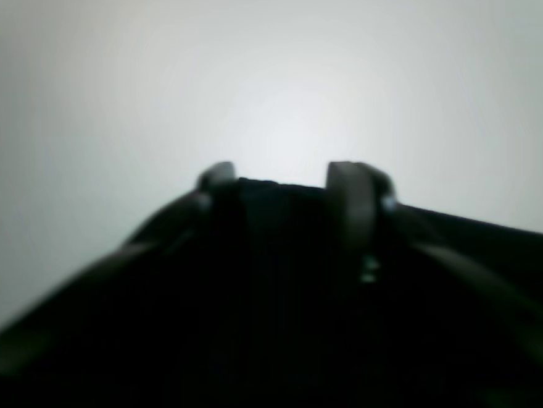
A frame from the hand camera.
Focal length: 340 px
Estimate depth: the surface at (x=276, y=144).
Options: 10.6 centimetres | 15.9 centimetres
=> 15.9 centimetres
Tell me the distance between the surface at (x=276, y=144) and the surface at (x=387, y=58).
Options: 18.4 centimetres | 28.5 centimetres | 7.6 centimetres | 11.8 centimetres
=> 7.6 centimetres
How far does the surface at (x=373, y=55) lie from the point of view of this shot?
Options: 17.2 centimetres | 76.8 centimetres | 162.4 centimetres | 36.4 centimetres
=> 17.2 centimetres
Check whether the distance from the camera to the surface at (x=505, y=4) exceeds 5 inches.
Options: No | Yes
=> Yes
